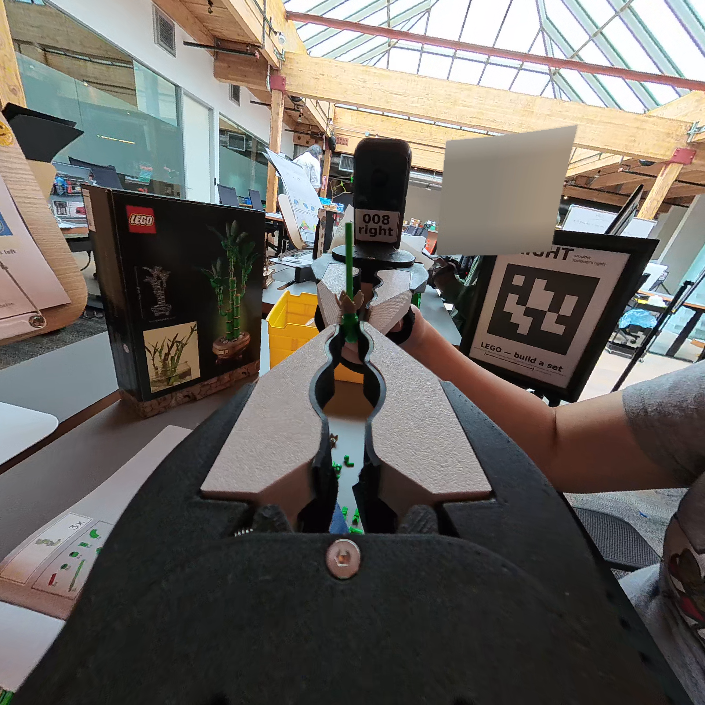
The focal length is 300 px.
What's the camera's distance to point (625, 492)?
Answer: 59.3 in
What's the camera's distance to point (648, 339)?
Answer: 65.8 in
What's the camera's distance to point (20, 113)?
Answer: 42.7 in
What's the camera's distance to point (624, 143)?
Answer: 188.6 in
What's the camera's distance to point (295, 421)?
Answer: 3.2 in
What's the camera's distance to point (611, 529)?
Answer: 19.1 in
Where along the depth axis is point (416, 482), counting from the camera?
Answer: 2.6 in
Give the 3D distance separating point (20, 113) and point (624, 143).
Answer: 283.1 in
